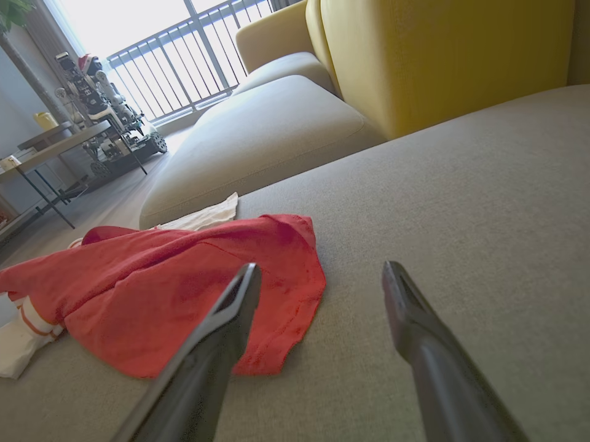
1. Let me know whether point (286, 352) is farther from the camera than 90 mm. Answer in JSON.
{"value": true}
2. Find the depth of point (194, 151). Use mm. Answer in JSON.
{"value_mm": 822}
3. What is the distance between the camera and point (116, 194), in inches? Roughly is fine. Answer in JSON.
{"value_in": 81}
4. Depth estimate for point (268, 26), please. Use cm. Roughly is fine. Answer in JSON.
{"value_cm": 206}
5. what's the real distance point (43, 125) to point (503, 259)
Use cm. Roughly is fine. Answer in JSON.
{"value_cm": 299}
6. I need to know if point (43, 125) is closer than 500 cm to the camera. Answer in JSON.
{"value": true}
